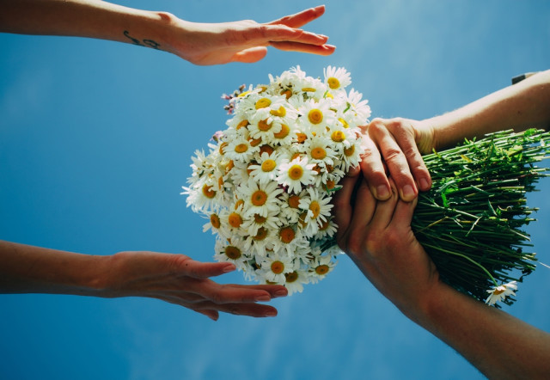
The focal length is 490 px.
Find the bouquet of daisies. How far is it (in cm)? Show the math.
Position in the image: (280, 174)
Edge pixels: (247, 278), (328, 66)
Size in the image = √((328 - 247)² + (278 - 66)²) = 227 px
Physical size ≈ 23.0 cm
Distance = focal length · physical size / size in the image = 490 · 23.0 / 227 = 49.6 cm
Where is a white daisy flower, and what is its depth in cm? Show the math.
Position in the image: (315, 209)
Edge pixels: (314, 234), (316, 189)
Size in the image = √((316 - 314)² + (234 - 189)²) = 45 px
Physical size ≈ 4.4 cm
Distance = focal length · physical size / size in the image = 490 · 4.4 / 45 = 47.9 cm
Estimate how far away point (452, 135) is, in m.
0.583
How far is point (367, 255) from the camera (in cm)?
51.7
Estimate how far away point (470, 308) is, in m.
0.482
